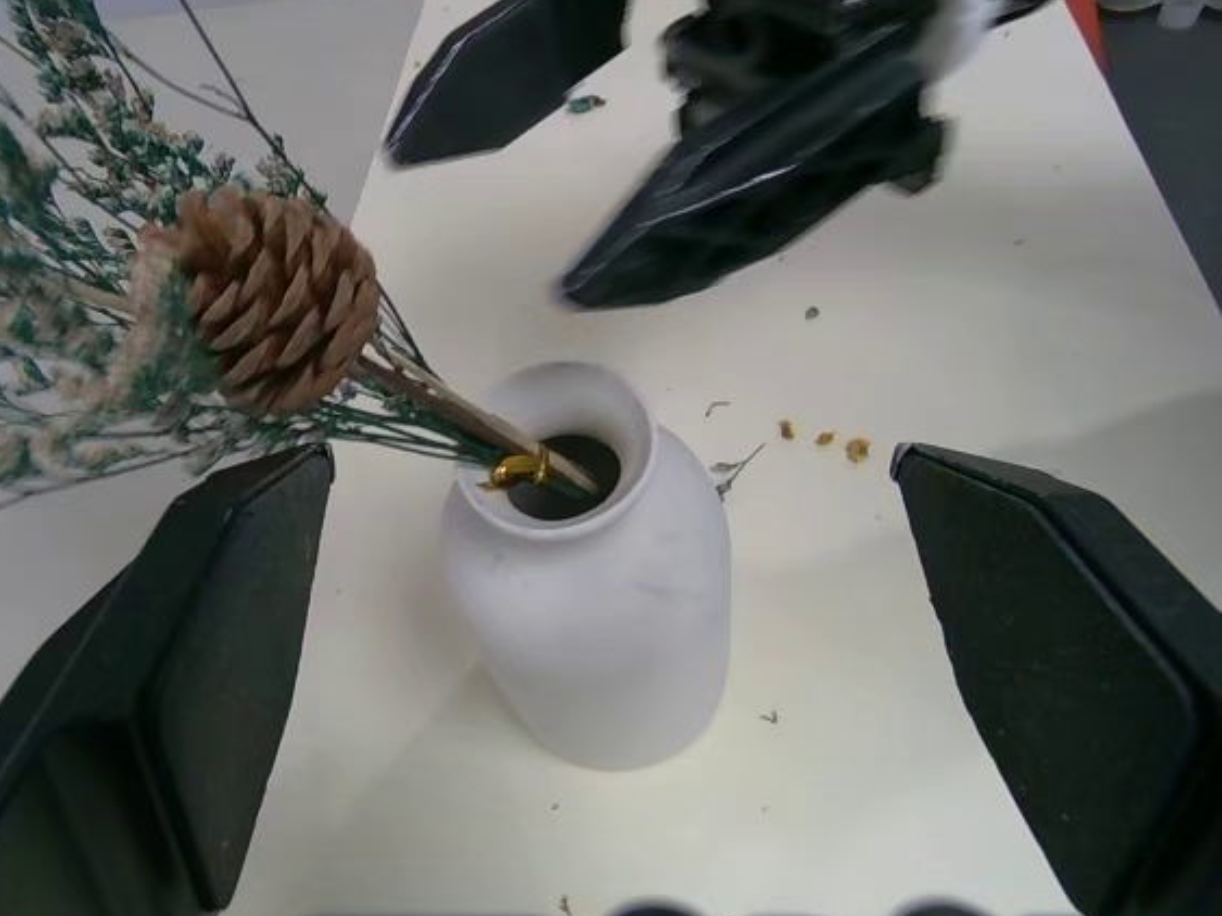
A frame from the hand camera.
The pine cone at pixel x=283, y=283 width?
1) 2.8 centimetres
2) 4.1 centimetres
1
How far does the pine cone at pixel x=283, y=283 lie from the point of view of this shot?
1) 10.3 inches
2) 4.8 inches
2
